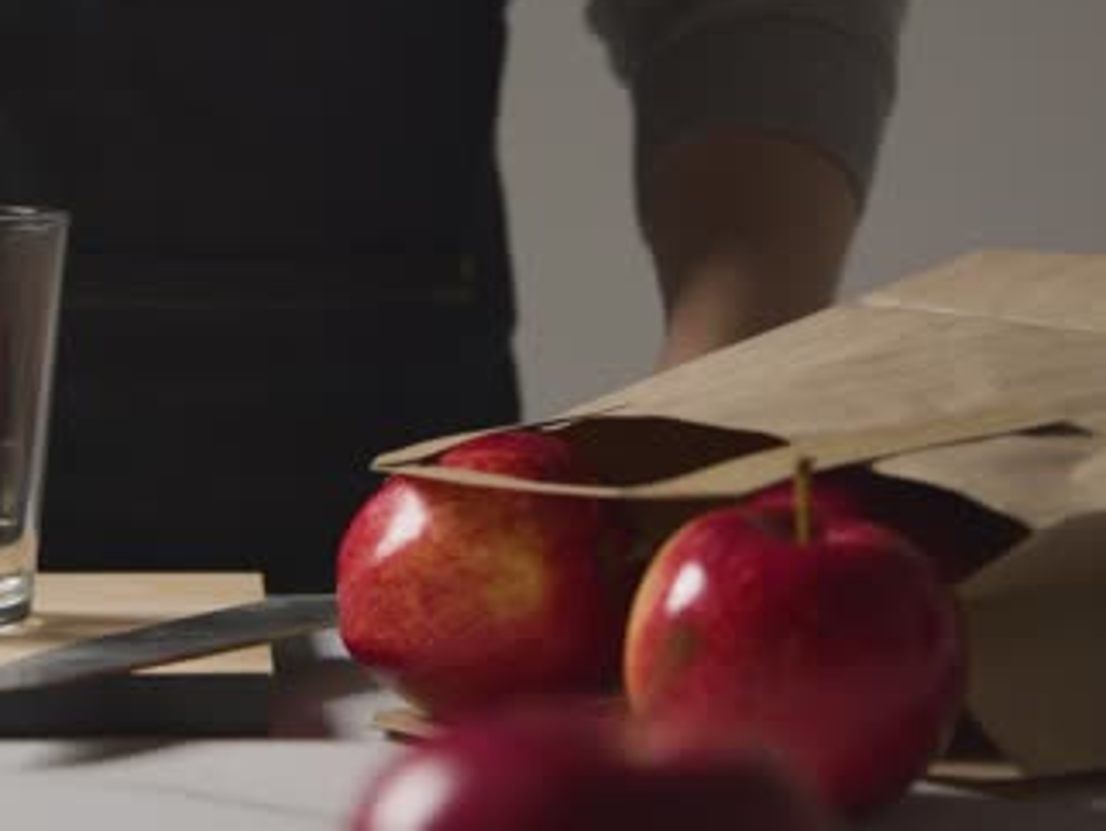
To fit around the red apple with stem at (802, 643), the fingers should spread 79 mm.
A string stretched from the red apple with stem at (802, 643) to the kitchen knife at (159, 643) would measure 222 mm.
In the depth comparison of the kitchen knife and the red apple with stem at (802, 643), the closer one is the red apple with stem.
